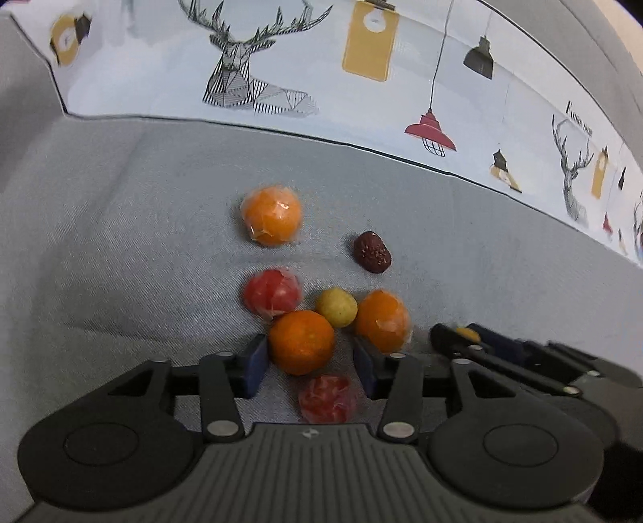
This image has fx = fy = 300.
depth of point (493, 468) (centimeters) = 4.2
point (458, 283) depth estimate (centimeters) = 24.0
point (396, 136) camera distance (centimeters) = 32.3
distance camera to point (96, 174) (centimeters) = 18.5
